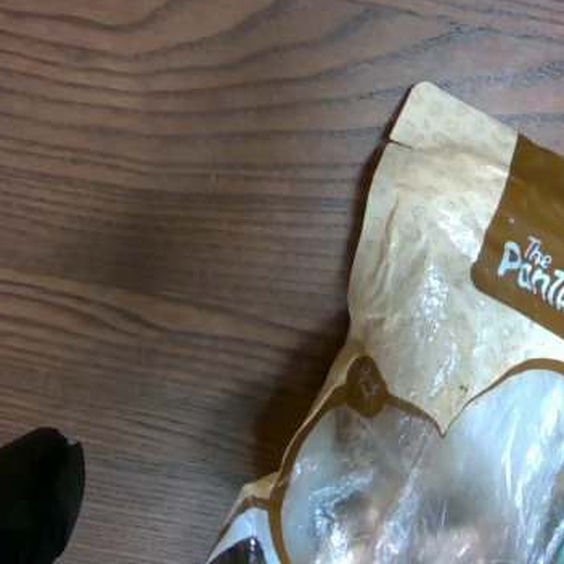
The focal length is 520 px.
the tan Pantree snack bag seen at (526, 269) lateral offset relative to the gripper (cm)	right: 7.1
